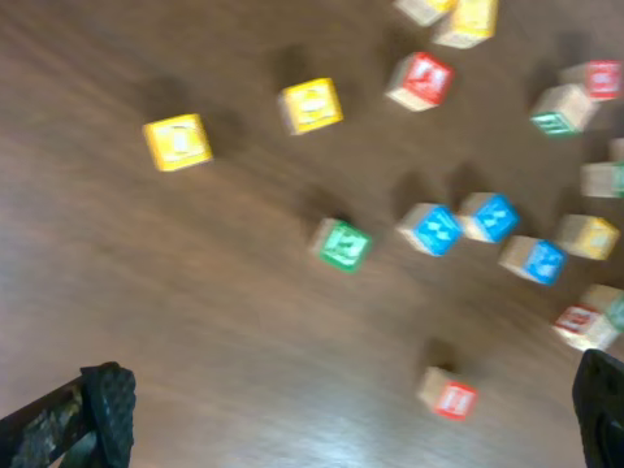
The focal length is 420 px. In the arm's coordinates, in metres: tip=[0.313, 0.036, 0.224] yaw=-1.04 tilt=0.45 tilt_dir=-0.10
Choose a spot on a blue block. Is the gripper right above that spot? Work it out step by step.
Blue block: pixel (546, 259)
Where the gripper would land: (255, 249)
Offset right in the image ≈ 0.241 m
Offset up in the image ≈ -0.012 m
Image right, in the arm's axes = (cos(yaw), sin(yaw)) = (cos(-1.04), sin(-1.04)) = (0.506, -0.862)
Image up, in the arm's axes = (-sin(yaw), cos(yaw)) = (0.862, 0.506)
Move = offset right × image right + offset up × image up = 0.241 × (0.506, -0.862) + (-0.012) × (0.862, 0.506) = (0.112, -0.214) m
New position = tip + move = (0.313, 0.036) + (0.112, -0.214) = (0.425, -0.178) m
Length of the move = √(0.112² + (-0.214)²) = 0.242 m
Lined up (within 0.02 m)? 0.242 ≥ 0.02, so no
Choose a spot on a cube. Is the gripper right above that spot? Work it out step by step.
Cube: pixel (420, 83)
Where the gripper would land: (255, 249)
Offset right in the image ≈ 0.118 m
Offset up in the image ≈ 0.123 m
Image right, in the arm's axes = (cos(yaw), sin(yaw)) = (cos(-1.04), sin(-1.04)) = (0.506, -0.862)
Image up, in the arm's axes = (-sin(yaw), cos(yaw)) = (0.862, 0.506)
Move = offset right × image right + offset up × image up = 0.118 × (0.506, -0.862) + 0.123 × (0.862, 0.506) = (0.166, -0.039) m
New position = tip + move = (0.313, 0.036) + (0.166, -0.039) = (0.479, -0.003) m
Length of the move = √(0.166² + (-0.039)²) = 0.171 m
Lined up (within 0.02 m)? 0.171 ≥ 0.02, so no
